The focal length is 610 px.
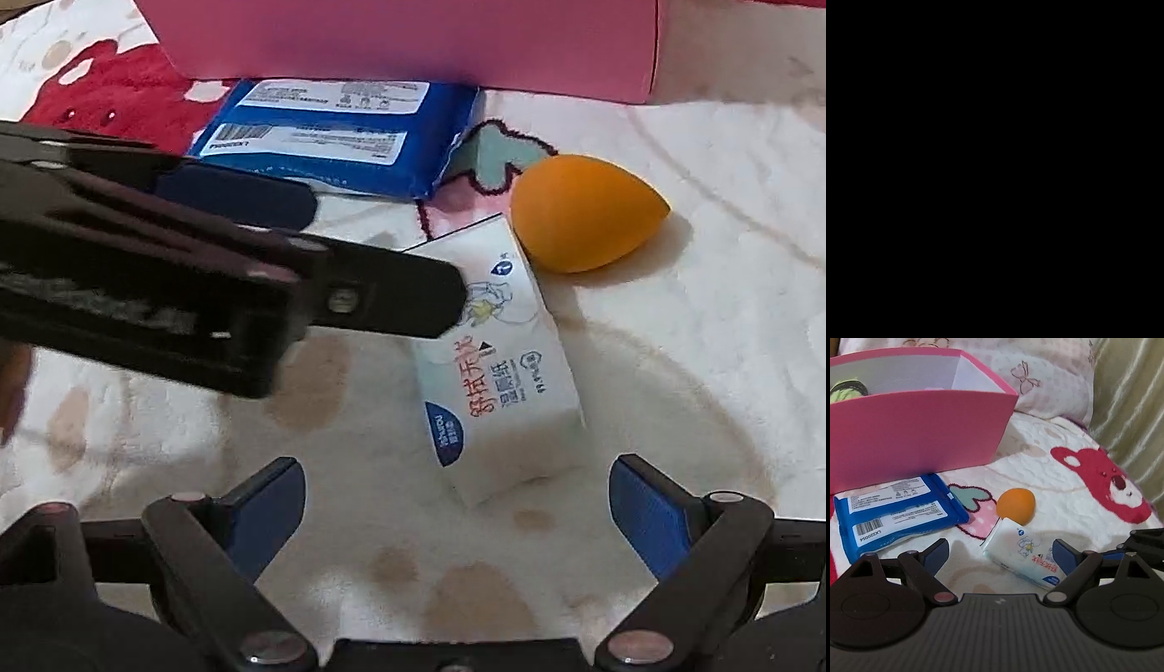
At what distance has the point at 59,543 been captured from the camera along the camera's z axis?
7.4cm

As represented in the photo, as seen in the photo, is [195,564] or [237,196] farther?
[237,196]

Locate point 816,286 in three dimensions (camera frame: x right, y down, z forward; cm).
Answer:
(13.4, -1.7, 17.7)

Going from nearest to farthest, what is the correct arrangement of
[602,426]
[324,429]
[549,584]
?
[549,584]
[602,426]
[324,429]

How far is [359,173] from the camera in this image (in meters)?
0.240

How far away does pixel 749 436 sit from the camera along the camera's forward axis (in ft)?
0.521

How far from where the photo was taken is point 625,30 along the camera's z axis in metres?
0.213

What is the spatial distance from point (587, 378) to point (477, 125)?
131 millimetres

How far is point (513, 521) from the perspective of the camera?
0.166 m

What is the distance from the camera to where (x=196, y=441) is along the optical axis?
0.205 meters

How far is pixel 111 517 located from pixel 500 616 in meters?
0.136

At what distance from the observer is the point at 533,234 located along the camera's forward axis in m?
0.196

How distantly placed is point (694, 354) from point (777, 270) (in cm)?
4.6

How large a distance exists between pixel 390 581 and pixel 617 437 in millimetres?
76

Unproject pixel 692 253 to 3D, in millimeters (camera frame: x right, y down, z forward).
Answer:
(96, -28, 197)

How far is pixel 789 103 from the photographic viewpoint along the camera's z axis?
22.2 centimetres

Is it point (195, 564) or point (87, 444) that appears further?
point (87, 444)

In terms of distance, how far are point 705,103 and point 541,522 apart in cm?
18.9

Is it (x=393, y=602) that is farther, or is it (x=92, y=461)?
(x=92, y=461)

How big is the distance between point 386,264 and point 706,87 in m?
0.191

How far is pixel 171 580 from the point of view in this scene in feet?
0.243

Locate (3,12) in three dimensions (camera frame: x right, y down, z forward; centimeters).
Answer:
(-48.7, -36.9, 53.7)

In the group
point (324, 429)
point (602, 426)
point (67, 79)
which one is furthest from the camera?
point (67, 79)
